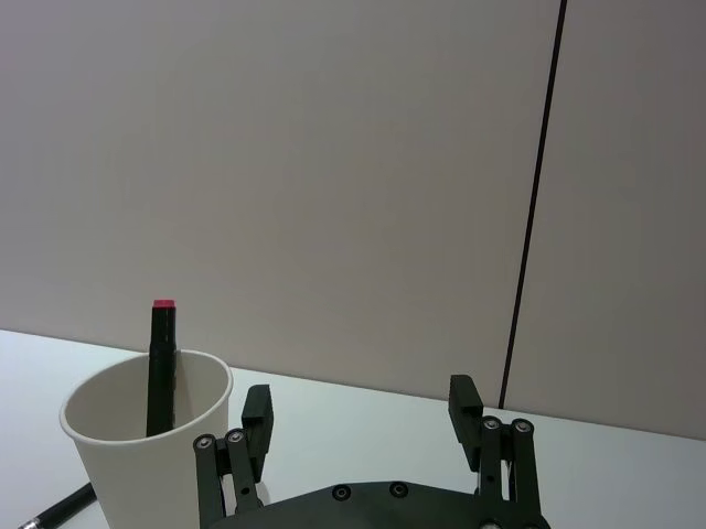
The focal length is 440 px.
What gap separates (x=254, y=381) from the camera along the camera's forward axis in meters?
0.438

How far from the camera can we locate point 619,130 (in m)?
0.300

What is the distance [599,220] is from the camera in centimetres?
32.5

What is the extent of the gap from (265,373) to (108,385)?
21.0 cm

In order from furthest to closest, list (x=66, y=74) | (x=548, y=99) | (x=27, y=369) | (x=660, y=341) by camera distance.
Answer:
1. (x=27, y=369)
2. (x=66, y=74)
3. (x=660, y=341)
4. (x=548, y=99)

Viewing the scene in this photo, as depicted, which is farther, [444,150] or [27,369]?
[27,369]

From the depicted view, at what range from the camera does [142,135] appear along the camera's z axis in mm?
397

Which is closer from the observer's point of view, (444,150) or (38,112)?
(444,150)

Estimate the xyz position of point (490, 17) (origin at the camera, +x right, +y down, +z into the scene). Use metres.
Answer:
(0.095, -0.170, 0.296)

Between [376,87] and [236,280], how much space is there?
0.732 feet

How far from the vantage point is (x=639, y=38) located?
27.8 centimetres

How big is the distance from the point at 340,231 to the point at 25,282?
39.1cm

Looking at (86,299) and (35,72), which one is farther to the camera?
(86,299)

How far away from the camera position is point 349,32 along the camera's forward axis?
32.2 centimetres

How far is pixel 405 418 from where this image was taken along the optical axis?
38.8 cm

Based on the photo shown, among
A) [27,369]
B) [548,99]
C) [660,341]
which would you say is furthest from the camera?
[27,369]

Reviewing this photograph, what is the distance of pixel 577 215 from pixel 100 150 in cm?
42.7

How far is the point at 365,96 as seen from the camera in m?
0.336

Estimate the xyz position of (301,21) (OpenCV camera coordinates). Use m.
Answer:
(-0.038, -0.185, 0.328)

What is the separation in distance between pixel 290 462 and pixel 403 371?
134 mm

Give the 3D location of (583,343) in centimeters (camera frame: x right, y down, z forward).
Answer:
(19.5, 6.6, 36.4)

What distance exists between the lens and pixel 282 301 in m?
0.424

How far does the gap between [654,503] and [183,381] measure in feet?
1.134
